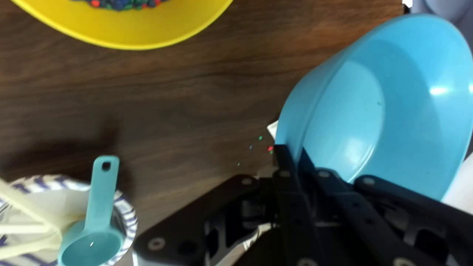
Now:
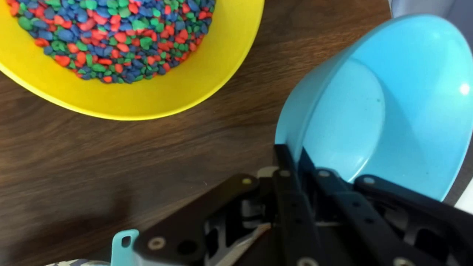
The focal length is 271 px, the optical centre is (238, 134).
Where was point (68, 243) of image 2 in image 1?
[56, 162]
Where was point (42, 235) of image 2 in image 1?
[31, 150]
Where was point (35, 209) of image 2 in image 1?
[24, 125]
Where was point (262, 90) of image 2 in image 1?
[255, 40]
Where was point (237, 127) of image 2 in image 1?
[225, 75]
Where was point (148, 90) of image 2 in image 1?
[135, 20]
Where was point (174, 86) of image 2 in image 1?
[161, 19]
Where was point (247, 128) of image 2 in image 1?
[235, 77]
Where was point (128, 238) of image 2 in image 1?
[109, 164]
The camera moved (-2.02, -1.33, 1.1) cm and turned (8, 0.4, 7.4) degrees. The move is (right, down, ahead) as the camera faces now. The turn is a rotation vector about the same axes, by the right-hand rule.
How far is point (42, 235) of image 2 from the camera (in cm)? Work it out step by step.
Same point in image 1: (31, 150)
Lens distortion: small
Corrected for the turn = (31, 150) rotated by (-8, -0.4, -7.4) degrees = (29, 216)
Disparity in y = 216 - 235 = -19 px
Pixels from centre = 216 - 134 = 82 px
Depth = (focal length * move down - pixels from centre * move ahead) / disparity = (271 * (-1.33) - 82 * 1.1) / (-19) = (-360.43 - 90.2) / (-19) = -450.63 / (-19) = 23.7 cm
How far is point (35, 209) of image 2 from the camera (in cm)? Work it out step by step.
Same point in image 1: (24, 125)
Lens distortion: small
Corrected for the turn = (24, 125) rotated by (-8, -0.4, -7.4) degrees = (21, 191)
Disparity in y = 191 - 209 = -18 px
Pixels from centre = 191 - 134 = 57 px
Depth = (focal length * move down - pixels from centre * move ahead) / disparity = (271 * (-1.33) - 57 * 1.1) / (-18) = (-360.43 - 62.7) / (-18) = -423.13 / (-18) = 23.5 cm
